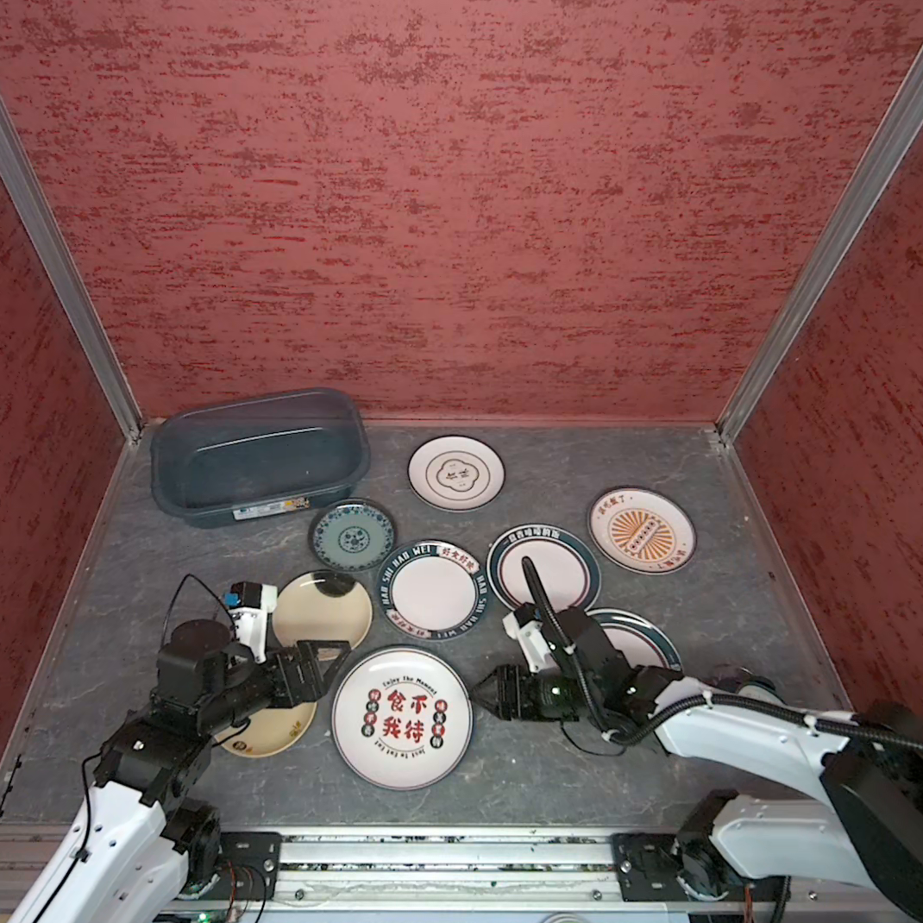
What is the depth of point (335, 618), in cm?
97.0
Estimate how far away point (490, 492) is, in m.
1.132
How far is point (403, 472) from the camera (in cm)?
116.4
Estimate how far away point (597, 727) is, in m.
0.657
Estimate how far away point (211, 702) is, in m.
0.622
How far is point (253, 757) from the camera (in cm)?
83.3
